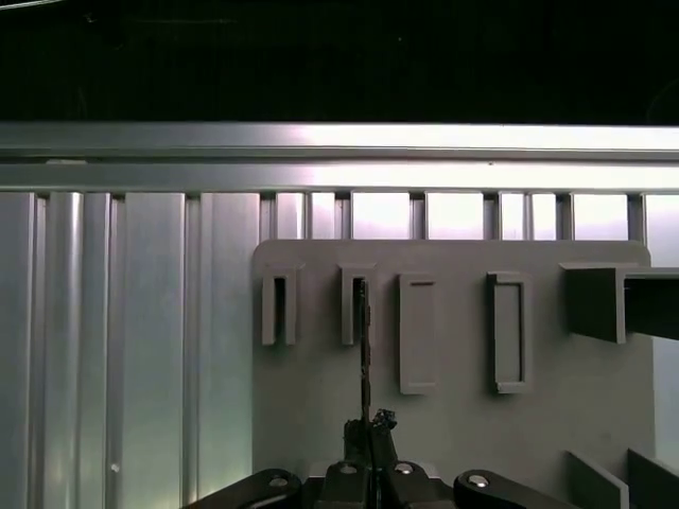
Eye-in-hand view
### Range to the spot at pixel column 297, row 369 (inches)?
roughly 8.4 in

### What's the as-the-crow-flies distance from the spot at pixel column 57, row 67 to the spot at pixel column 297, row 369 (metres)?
roughly 1.141 m

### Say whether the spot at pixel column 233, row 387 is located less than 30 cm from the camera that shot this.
yes

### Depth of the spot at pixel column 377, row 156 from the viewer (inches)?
roughly 8.8 in

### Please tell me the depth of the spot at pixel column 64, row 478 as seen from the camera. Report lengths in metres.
roughly 0.216 m

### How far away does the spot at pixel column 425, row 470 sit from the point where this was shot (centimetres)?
roughly 11.2 cm

